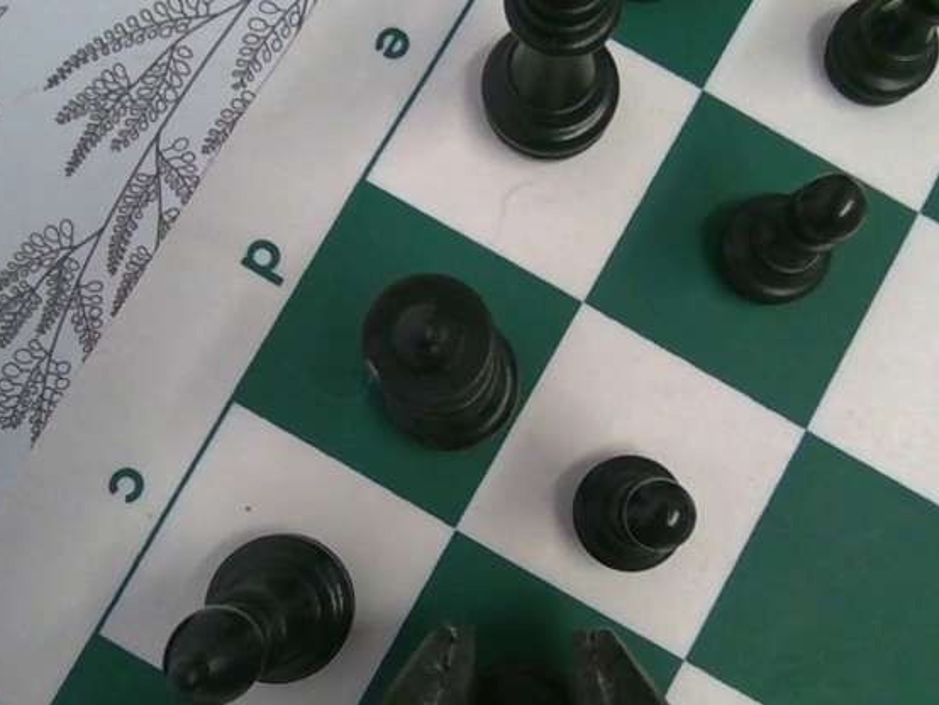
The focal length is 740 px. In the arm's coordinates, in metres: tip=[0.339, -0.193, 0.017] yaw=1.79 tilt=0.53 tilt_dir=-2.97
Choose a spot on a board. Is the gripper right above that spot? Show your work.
Board: pixel (921, 631)
Where the gripper would land: (522, 668)
Gap right in the picture ≈ 0.057 m
Gap up in the picture ≈ 0.003 m
Picture right, in the arm's axes = (cos(yaw), sin(yaw)) = (cos(1.79), sin(1.79)) = (-0.217, 0.976)
Picture up, in the arm's axes = (-sin(yaw), cos(yaw)) = (-0.976, -0.217)
Move = gap right × picture right + gap up × picture up = 0.057 × (-0.217, 0.976) + 0.003 × (-0.976, -0.217) = (-0.015, 0.055) m
Target = tip + move = (0.339, -0.193) + (-0.015, 0.055) = (0.324, -0.138) m
Distance to move = √((-0.015)² + 0.055²) = 0.057 m
Lined up (within 0.02 m)? 0.057 ≥ 0.02, so no
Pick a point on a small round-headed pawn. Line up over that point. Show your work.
Small round-headed pawn: pixel (633, 499)
Where the gripper would land: (522, 668)
Gap right in the picture ≈ 0.012 m
Gap up in the picture ≈ 0.022 m
Picture right, in the arm's axes = (cos(yaw), sin(yaw)) = (cos(1.79), sin(1.79)) = (-0.217, 0.976)
Picture up, in the arm's axes = (-sin(yaw), cos(yaw)) = (-0.976, -0.217)
Move = gap right × picture right + gap up × picture up = 0.012 × (-0.217, 0.976) + 0.022 × (-0.976, -0.217) = (-0.024, 0.007) m
Target = tip + move = (0.339, -0.193) + (-0.024, 0.007) = (0.315, -0.186) m
Distance to move = √((-0.024)² + 0.007²) = 0.025 m
Lined up to begin with (within 0.02 m)? 0.025 ≥ 0.02, so no
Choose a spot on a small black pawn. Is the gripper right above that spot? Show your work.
Small black pawn: pixel (787, 229)
Where the gripper would land: (522, 668)
Gap right in the picture ≈ 0.034 m
Gap up in the picture ≈ 0.056 m
Picture right, in the arm's axes = (cos(yaw), sin(yaw)) = (cos(1.79), sin(1.79)) = (-0.217, 0.976)
Picture up, in the arm's axes = (-sin(yaw), cos(yaw)) = (-0.976, -0.217)
Move = gap right × picture right + gap up × picture up = 0.034 × (-0.217, 0.976) + 0.056 × (-0.976, -0.217) = (-0.062, 0.021) m
Target = tip + move = (0.339, -0.193) + (-0.062, 0.021) = (0.277, -0.172) m
Distance to move = √((-0.062)² + 0.021²) = 0.065 m
Lined up (within 0.02 m)? 0.065 ≥ 0.02, so no
